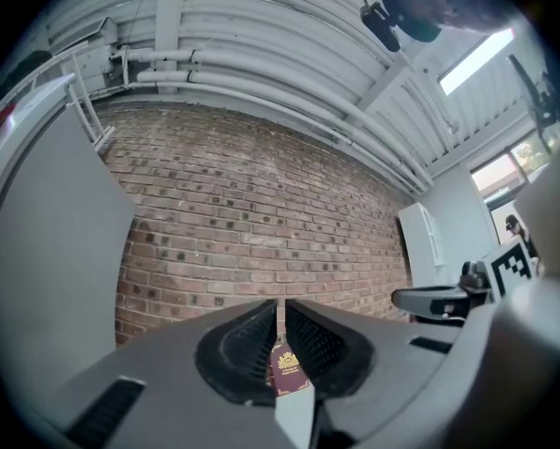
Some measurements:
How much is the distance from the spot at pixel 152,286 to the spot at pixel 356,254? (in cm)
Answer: About 117.2 cm
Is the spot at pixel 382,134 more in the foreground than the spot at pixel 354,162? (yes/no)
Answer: Yes
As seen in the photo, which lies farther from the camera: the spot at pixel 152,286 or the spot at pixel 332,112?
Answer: The spot at pixel 332,112
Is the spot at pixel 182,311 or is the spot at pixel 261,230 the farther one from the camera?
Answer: The spot at pixel 261,230
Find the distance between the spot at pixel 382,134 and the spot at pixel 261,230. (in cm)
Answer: About 149.0 cm
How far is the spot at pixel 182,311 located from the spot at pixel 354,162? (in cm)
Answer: About 186.4 cm
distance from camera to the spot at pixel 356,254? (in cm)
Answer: About 91.9 cm
